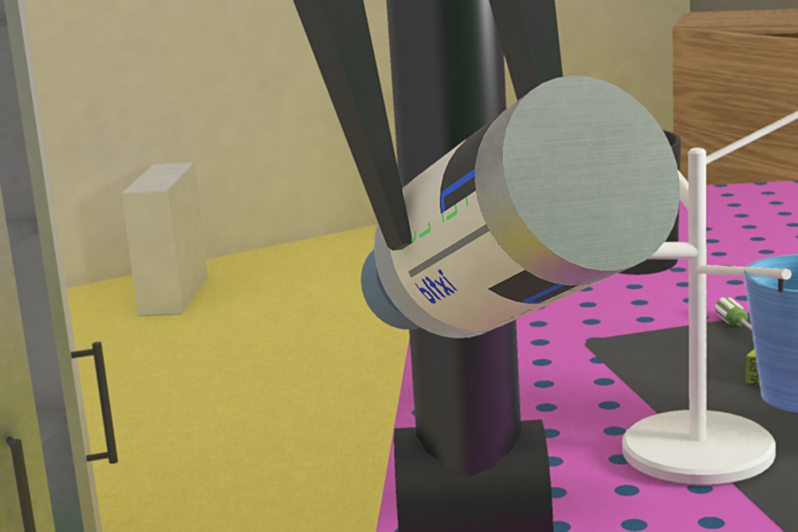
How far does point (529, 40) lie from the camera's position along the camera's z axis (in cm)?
39.2

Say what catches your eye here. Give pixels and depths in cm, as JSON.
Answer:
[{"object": "screwdriver", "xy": [732, 312], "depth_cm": 134.7}]

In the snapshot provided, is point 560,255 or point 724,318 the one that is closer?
point 560,255

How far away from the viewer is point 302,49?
4630 millimetres

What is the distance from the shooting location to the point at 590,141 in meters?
0.33

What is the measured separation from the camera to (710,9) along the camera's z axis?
17.361ft

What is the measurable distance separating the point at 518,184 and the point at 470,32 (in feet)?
1.29

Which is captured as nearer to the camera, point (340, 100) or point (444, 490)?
point (340, 100)

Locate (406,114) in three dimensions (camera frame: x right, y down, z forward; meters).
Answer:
(0.004, -0.081, 0.718)

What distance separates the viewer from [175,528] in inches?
108.00

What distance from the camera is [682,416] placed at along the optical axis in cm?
112.0

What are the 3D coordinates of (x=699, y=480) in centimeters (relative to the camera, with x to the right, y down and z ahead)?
(23.0, 16.4, 102.4)

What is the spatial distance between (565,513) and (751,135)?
0.32 meters

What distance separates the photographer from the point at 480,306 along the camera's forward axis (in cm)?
35.9

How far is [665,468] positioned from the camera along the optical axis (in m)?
1.03

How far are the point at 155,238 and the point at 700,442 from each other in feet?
10.16

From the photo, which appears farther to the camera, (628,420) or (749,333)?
(749,333)

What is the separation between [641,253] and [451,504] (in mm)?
456
